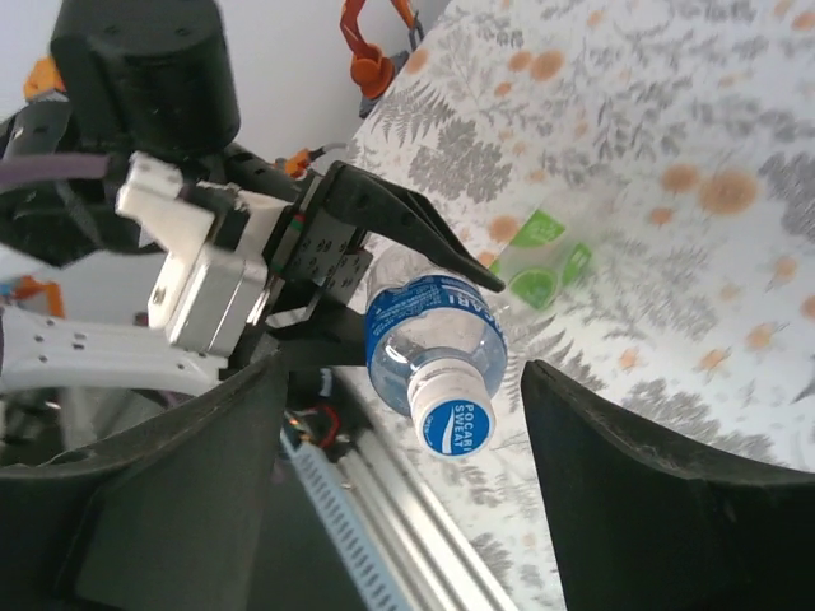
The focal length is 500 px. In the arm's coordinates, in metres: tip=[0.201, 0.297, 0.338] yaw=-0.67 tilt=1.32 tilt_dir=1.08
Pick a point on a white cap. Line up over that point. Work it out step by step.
White cap: pixel (448, 397)
Going straight down, the gripper lands at: (471, 392)
Offset right in the image ≈ -0.007 m
Offset up in the image ≈ -0.003 m
Image right, in the arm's axes = (cos(yaw), sin(yaw)) = (cos(-0.67), sin(-0.67)) = (0.784, -0.621)
Image up, in the arm's axes = (-sin(yaw), cos(yaw)) = (0.621, 0.784)
Move = offset right × image right + offset up × image up = -0.007 × (0.784, -0.621) + (-0.003) × (0.621, 0.784) = (-0.007, 0.002) m
Goal = tip + move = (0.201, 0.297) + (-0.007, 0.002) = (0.194, 0.299) m
Length of the move = √((-0.007)² + 0.002²) = 0.007 m
Lined up to begin with (within 0.02 m)? 0.007 < 0.02, so yes
